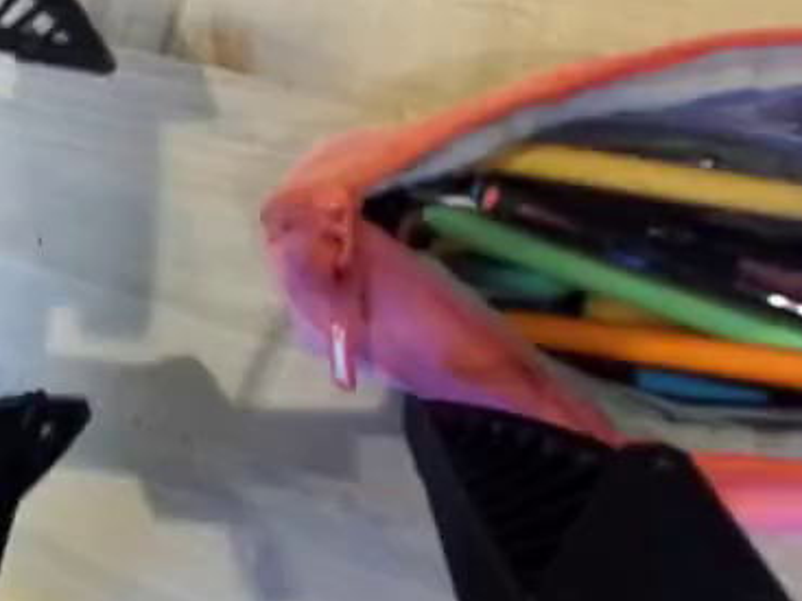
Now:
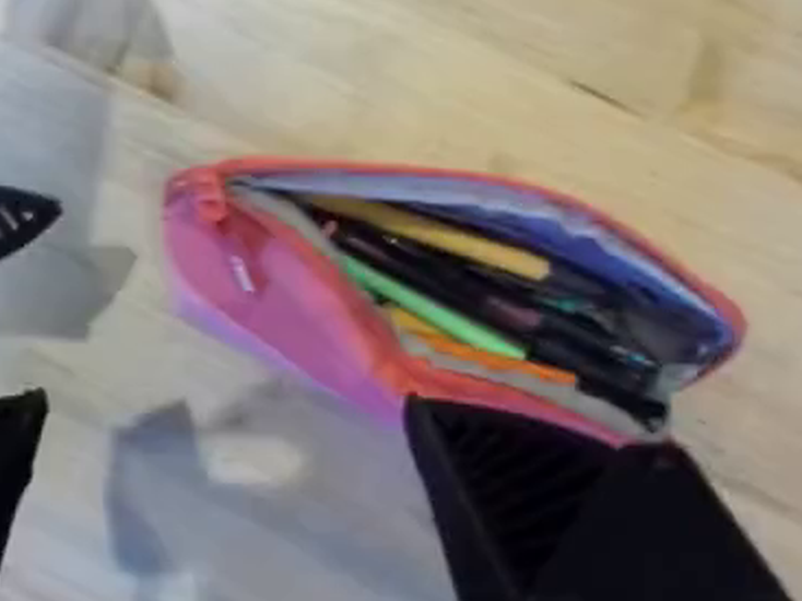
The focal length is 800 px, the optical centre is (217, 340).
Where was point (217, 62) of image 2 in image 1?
[292, 4]
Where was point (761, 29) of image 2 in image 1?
out of view
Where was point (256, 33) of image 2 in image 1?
out of view
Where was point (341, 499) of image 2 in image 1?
hidden
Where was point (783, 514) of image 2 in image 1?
out of view
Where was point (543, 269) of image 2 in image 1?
out of view
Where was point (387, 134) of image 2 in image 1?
[542, 45]
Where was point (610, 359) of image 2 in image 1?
out of view
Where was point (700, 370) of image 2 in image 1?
out of view
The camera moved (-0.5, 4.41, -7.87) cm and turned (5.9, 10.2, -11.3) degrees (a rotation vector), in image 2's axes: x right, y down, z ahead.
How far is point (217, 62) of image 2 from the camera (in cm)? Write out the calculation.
In image 1: (292, 4)
Lens distortion: small
With the camera's turn undone = (292, 4) rotated by (-5.9, -10.2, 11.3) degrees = (204, 105)
Disparity in y = 105 - 62 = 43 px
Pixels from centre = 105 - 340 = -235 px
Depth = (focal length · move down - pixels from centre · move ahead) / disparity = (800 · 4.41 - (-235) · (-7.87)) / 43 = (3528 - 1849.45) / 43 = 1678.55 / 43 = 39.0 cm
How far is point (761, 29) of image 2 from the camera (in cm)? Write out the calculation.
In image 1: out of view, so can't triangulate
Depth by eye ≈ 36.2 cm
